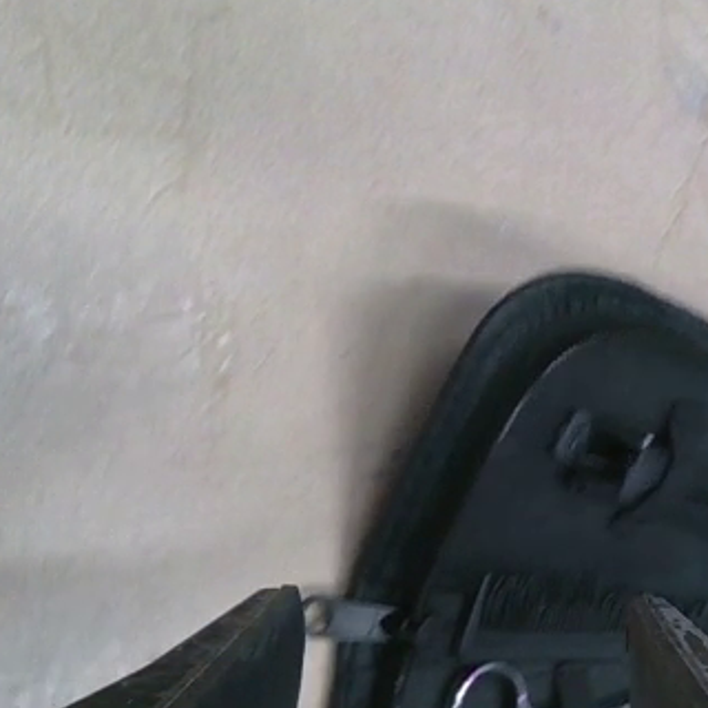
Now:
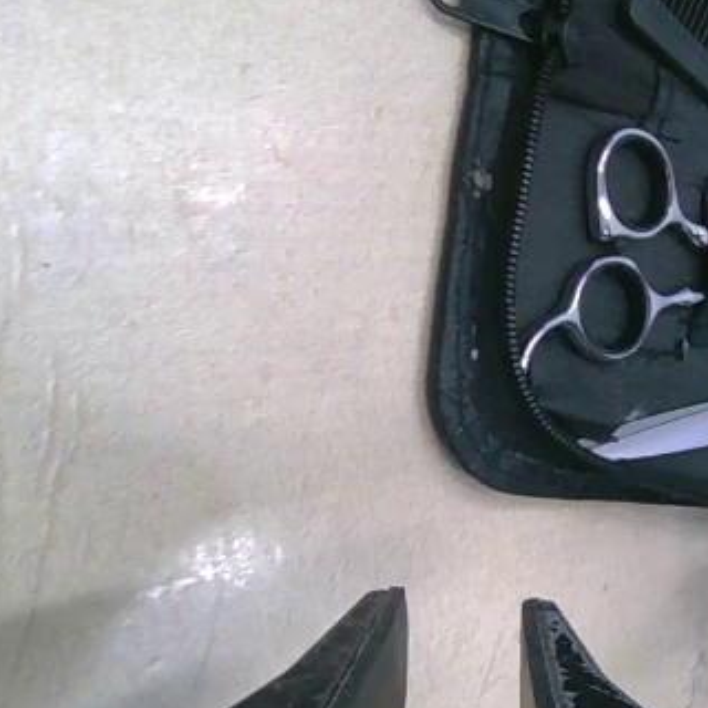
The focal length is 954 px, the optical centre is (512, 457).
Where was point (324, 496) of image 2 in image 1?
out of view
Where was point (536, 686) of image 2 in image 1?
on the gripper
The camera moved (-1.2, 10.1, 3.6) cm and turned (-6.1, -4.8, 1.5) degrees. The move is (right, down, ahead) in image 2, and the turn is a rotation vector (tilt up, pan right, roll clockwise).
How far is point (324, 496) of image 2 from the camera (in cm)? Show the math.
In image 1: out of view, so can't triangulate
Depth ~ 18.6 cm
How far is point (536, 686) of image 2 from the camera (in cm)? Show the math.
In image 1: it moves with the camera, so can't triangulate
Depth ~ 10.4 cm
